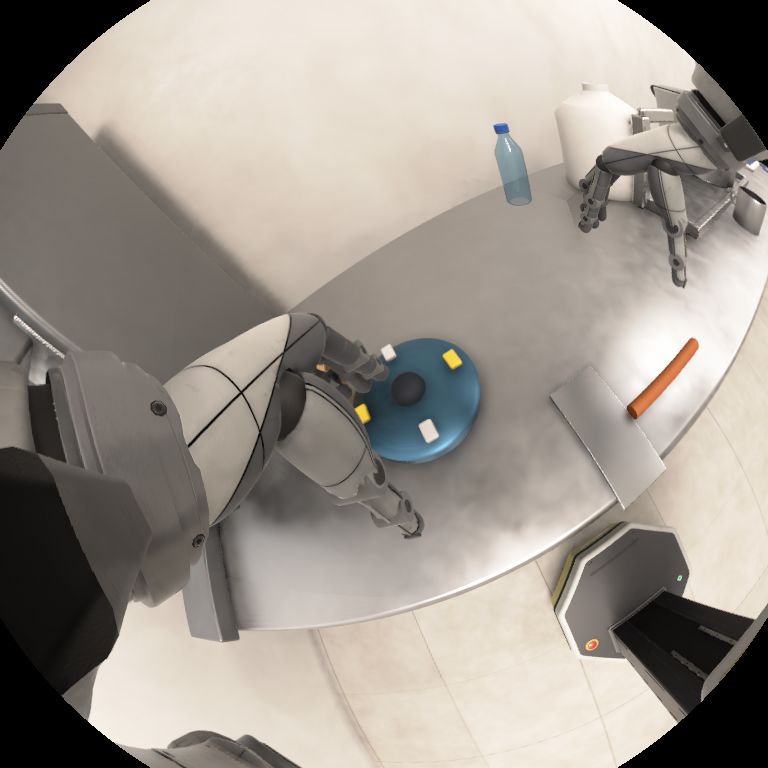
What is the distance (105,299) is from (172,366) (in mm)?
171

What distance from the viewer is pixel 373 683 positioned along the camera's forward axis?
763mm

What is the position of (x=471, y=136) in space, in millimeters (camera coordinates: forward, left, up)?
(720, -350, 989)

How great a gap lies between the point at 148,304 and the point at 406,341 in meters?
0.478

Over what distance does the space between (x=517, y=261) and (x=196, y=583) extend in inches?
36.11

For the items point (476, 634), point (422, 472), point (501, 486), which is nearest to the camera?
point (501, 486)

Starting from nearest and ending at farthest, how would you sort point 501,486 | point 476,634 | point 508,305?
1. point 501,486
2. point 508,305
3. point 476,634

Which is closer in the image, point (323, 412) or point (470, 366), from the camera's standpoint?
point (323, 412)

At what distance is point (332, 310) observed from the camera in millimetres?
623

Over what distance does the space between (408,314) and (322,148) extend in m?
0.726

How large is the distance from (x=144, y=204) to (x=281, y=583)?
0.906 meters

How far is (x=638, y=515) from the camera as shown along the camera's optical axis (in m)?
0.694

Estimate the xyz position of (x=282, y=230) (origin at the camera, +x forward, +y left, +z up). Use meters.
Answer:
(0.835, 0.372, 0.563)

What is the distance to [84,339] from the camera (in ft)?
0.646

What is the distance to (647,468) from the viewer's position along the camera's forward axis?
0.201m

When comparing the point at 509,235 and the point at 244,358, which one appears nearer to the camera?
the point at 244,358

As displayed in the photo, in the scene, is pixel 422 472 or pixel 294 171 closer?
pixel 422 472

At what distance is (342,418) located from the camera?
0.092 meters

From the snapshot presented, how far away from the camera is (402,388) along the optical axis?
36.6cm

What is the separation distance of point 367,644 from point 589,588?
3.486 ft

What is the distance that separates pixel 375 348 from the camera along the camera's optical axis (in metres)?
0.496

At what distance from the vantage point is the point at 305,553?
356 mm

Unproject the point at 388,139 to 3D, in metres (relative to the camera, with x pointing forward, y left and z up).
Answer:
(0.685, -0.016, 0.868)
